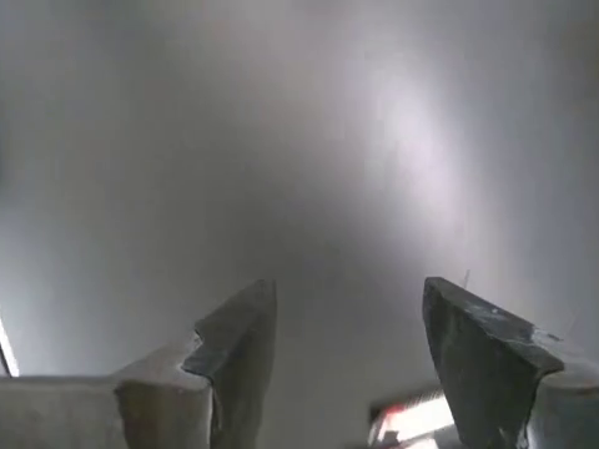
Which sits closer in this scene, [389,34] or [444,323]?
[444,323]

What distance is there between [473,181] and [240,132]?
0.532 ft

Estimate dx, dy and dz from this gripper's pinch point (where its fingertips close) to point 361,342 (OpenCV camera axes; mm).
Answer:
(28, 59, 156)

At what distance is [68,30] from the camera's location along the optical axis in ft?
1.004

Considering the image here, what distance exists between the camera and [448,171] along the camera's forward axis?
0.265 meters

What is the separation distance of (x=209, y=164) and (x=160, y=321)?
0.377 ft

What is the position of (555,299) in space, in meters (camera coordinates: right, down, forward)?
(0.164, 0.048, 0.250)

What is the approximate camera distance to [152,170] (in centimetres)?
28.9

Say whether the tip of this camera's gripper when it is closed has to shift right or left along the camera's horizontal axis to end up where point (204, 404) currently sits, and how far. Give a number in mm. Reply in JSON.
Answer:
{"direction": "left", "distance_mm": 27}

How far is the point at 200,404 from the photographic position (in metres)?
0.055

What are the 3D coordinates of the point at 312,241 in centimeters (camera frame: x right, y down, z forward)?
(0.9, 1.1, 27.4)

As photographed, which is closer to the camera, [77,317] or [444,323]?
[444,323]

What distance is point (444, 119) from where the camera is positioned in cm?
26.8

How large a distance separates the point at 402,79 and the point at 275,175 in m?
0.109

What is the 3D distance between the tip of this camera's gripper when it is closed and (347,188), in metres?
0.171

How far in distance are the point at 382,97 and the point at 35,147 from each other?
0.259 meters

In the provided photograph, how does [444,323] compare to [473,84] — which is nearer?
[444,323]

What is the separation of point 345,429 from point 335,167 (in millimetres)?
175

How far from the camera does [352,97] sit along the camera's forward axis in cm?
27.6

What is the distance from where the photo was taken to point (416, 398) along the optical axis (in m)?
0.258

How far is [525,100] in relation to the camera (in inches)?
10.34

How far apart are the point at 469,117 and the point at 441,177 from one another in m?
0.045

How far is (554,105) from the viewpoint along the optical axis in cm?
26.0

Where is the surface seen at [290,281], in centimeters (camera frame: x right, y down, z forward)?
(-0.6, 3.9, 27.4)

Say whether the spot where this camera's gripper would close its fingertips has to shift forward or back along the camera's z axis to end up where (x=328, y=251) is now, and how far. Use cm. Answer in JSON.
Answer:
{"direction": "forward", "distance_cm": 16.4}
